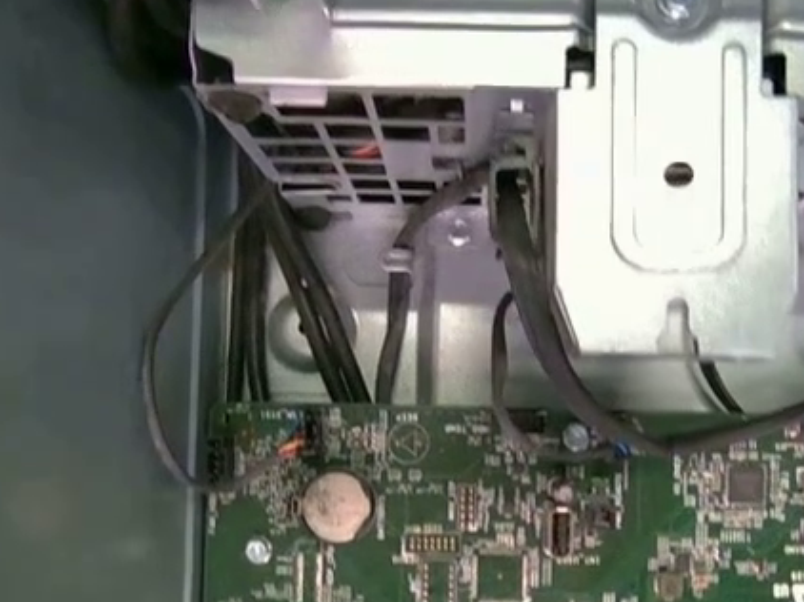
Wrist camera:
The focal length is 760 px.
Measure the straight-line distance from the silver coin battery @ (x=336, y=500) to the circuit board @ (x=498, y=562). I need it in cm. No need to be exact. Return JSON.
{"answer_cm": 5}
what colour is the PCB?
The PCB is green.
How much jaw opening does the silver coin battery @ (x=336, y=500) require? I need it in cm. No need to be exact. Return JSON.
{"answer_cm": 2}
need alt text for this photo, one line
Inside of an electronics chassis, with dark cables running between a metal frame and a printed circuit board.
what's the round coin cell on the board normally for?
A coin cell like that normally keeps the clock and saved settings powered when the main power is off.
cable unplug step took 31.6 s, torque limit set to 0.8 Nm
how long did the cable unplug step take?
The cable unplug step took 31.6 s.
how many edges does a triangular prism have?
A triangular prism has 9 edges.
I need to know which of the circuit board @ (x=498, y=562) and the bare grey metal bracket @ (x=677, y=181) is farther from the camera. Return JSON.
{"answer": "circuit board"}
